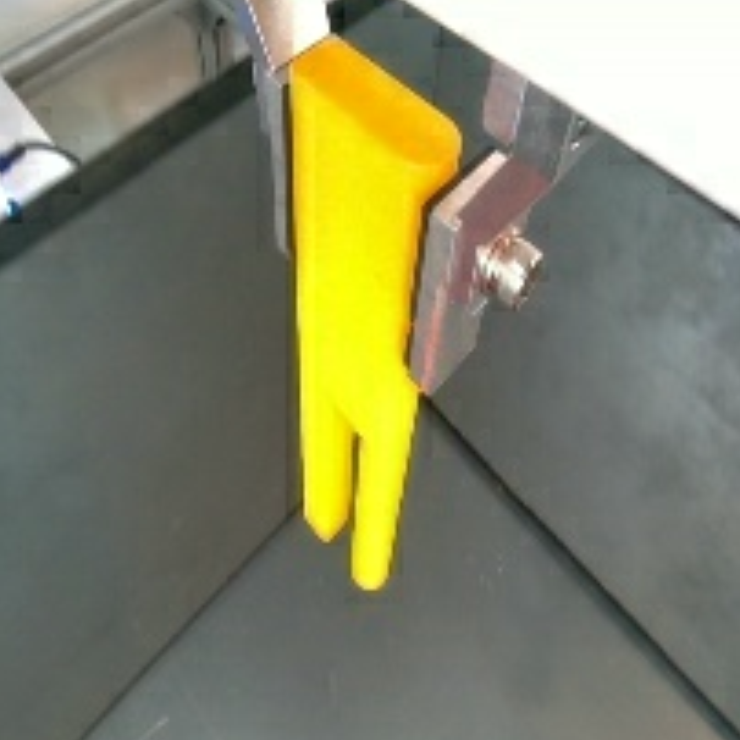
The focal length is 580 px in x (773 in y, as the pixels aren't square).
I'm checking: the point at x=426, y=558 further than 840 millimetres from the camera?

nope

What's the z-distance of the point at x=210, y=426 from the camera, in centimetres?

Maybe 38.9 centimetres.

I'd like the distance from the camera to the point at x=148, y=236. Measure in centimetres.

It's about 35.7 centimetres away.

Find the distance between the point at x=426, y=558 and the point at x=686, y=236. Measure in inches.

Straight line: 9.7 inches.

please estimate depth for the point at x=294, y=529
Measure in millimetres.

It's about 433 millimetres away.

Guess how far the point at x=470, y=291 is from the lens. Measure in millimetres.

Depth: 118 millimetres.

